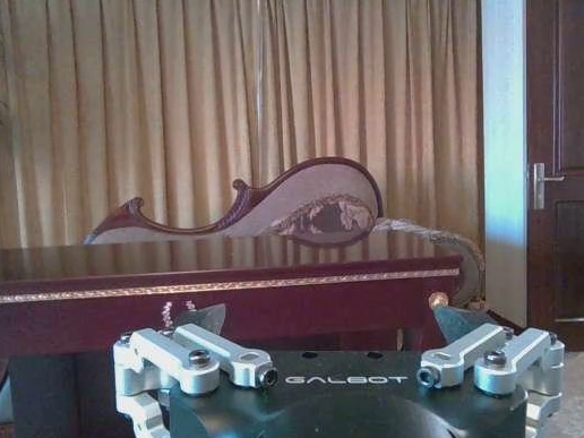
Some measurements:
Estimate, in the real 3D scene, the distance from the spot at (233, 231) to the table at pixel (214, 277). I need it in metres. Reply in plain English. Going straight from the spot at (233, 231) to the table at pixel (214, 277) covers 1.58m.
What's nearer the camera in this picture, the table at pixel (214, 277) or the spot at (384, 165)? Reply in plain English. Out of the table at pixel (214, 277) and the spot at (384, 165), closest to the camera is the table at pixel (214, 277).
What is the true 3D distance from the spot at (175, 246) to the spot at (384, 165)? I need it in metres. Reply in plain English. Measured in 3D, the distance from the spot at (175, 246) to the spot at (384, 165) is 2.16m.
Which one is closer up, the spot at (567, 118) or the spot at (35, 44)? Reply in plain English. Comparing the spot at (567, 118) with the spot at (35, 44), the nearer to the camera is the spot at (567, 118).
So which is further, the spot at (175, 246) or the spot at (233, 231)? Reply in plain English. From the camera's viewpoint, the farther of the spot at (175, 246) and the spot at (233, 231) is the spot at (233, 231).
